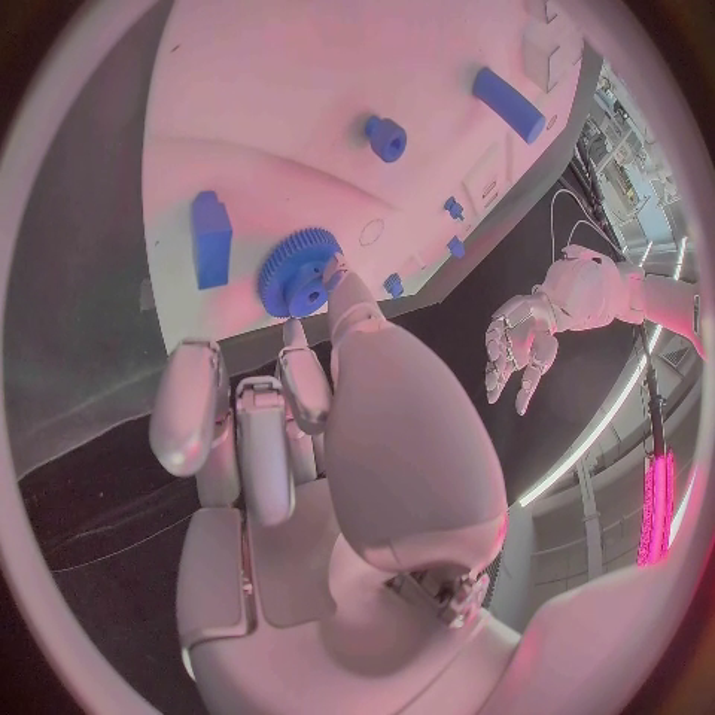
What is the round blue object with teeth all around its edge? A gear
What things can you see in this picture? There are several blue parts on a pale surface, a large robot hand in front, another robotic hand at the right, and bright strips of light.
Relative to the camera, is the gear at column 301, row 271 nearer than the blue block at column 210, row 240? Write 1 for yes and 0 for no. 0
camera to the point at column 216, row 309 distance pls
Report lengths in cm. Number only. 11.5
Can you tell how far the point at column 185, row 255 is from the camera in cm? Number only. 7.2
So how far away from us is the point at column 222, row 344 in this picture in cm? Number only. 15.2
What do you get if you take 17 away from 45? Taking 17 away from 45 leaves 28.
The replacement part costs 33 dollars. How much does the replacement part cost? The replacement part costs 33 dollars.
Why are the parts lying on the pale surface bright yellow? They're blue, not yellow.
